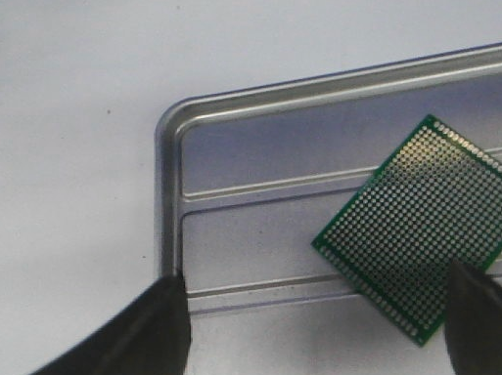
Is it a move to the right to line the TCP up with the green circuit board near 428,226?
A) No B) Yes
B)
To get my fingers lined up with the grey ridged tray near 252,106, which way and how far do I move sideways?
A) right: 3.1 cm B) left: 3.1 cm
B)
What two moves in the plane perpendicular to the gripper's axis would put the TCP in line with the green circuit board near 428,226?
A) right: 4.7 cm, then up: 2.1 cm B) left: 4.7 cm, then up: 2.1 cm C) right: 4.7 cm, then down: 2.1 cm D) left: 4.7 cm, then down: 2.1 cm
C)
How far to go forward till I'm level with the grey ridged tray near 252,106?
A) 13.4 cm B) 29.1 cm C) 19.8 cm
A)
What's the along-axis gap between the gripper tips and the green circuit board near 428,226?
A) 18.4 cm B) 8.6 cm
B)
